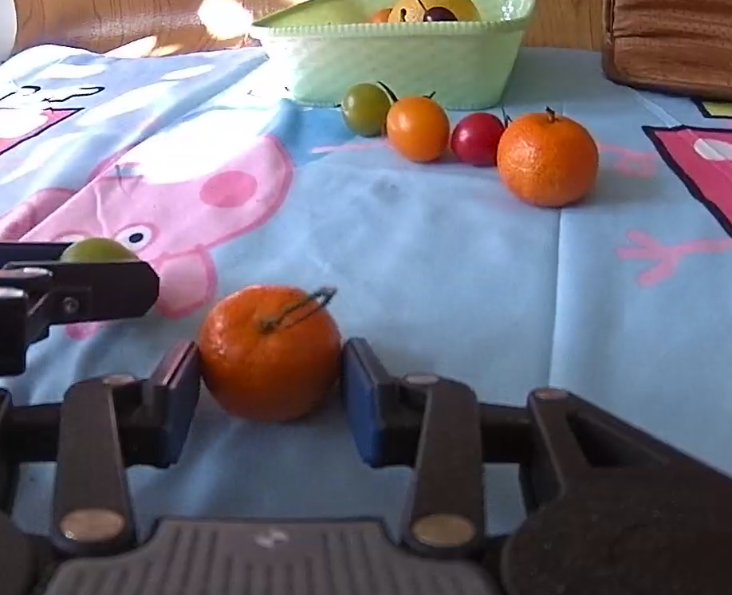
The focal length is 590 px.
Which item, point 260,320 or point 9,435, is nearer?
point 9,435

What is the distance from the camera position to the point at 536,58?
0.419 m

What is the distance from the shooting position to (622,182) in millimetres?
245

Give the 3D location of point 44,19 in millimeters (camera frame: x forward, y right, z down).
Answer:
(612, -402, -348)

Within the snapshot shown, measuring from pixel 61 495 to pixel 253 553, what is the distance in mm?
24

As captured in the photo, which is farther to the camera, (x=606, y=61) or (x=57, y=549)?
(x=606, y=61)

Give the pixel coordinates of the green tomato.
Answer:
[96,251]

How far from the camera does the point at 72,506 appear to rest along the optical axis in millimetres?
60

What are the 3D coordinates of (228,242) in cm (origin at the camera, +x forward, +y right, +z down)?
(23.9, -5.6, -2.3)

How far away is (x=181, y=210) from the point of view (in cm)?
26.4

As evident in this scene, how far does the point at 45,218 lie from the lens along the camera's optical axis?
27.4 centimetres

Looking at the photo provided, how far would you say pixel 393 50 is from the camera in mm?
309

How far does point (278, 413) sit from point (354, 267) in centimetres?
8.7

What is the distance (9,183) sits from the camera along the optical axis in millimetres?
314

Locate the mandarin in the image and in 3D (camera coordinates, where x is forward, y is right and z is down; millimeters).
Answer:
(270, 353), at (134, -21, 13)

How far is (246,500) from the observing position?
144 mm

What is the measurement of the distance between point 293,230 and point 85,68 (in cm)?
43.0

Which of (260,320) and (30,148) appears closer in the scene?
(260,320)

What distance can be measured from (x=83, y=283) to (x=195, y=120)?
236mm
